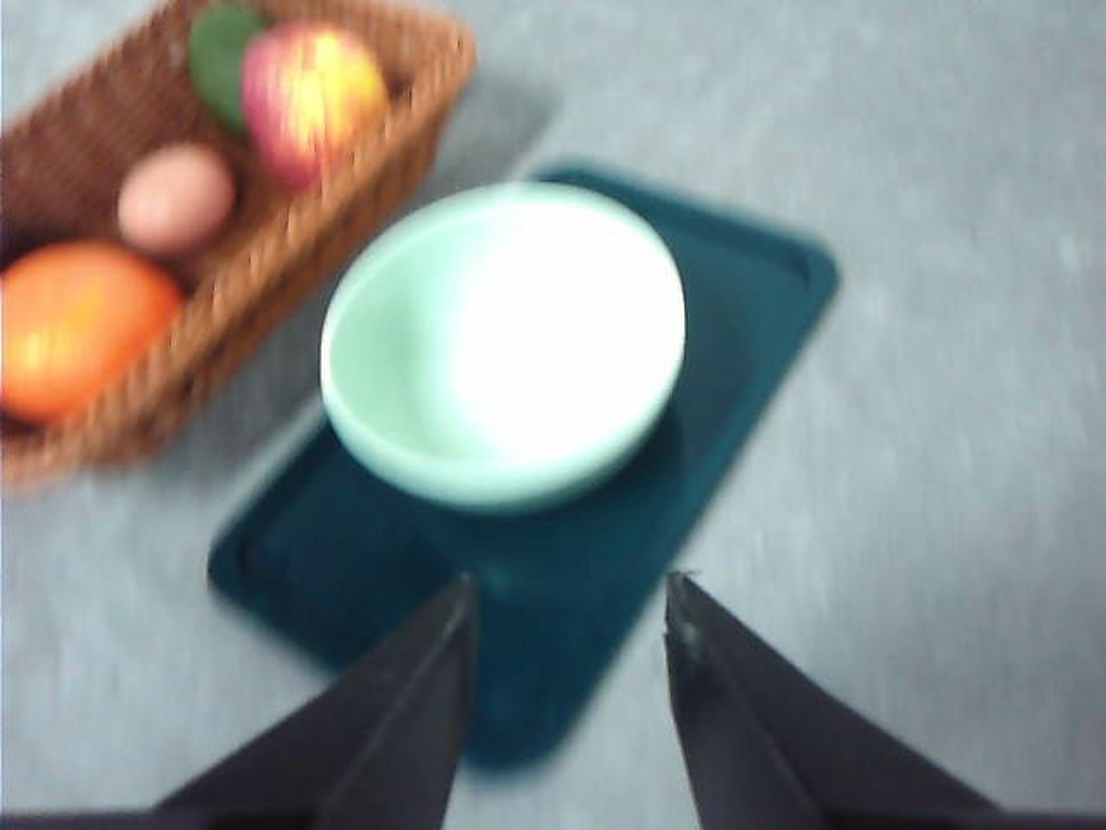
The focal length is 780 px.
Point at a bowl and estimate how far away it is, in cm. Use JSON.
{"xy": [505, 332], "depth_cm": 33.5}
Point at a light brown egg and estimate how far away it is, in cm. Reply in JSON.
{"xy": [178, 191], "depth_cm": 37.6}
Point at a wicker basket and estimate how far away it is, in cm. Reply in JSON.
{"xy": [66, 156], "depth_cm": 40.4}
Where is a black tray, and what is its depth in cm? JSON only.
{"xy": [336, 554], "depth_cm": 31.2}
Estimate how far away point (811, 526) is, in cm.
29.5
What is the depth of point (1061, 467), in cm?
29.5
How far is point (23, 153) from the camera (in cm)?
38.8
